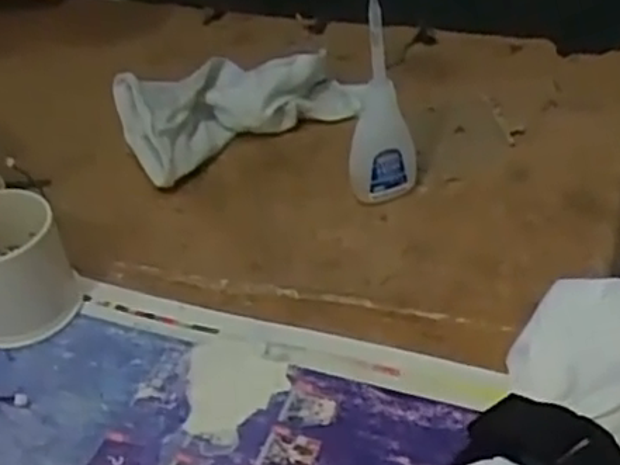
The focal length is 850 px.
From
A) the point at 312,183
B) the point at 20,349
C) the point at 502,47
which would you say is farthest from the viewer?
the point at 502,47

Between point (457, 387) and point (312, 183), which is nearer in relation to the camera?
point (457, 387)

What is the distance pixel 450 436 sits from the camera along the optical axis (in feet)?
1.078

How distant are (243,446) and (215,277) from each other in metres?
0.102

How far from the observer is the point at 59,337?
0.383 meters

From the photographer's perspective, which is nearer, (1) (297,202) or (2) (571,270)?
(2) (571,270)

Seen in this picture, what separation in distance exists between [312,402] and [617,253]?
0.564 ft

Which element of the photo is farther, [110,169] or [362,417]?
[110,169]

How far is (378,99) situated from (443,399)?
150mm

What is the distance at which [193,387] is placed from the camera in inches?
13.98

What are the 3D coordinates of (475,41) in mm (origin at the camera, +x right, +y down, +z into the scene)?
(112, -130, 578)

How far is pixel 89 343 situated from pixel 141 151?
13.5cm

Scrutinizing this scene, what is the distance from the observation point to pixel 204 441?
1.099 ft

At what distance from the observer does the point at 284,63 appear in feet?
1.635

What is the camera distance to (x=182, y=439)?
0.336m

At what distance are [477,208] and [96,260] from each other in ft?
0.639

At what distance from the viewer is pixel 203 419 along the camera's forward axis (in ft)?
1.122

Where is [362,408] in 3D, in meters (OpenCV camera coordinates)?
(0.021, 0.070, 0.342)

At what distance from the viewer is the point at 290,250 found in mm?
424

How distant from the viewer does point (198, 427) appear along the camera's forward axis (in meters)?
0.340

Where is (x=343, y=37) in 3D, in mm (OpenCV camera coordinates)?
(24, -138, 601)

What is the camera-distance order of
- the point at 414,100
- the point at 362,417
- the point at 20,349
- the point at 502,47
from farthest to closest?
the point at 502,47 > the point at 414,100 > the point at 20,349 > the point at 362,417

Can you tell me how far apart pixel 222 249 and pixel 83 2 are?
353 millimetres
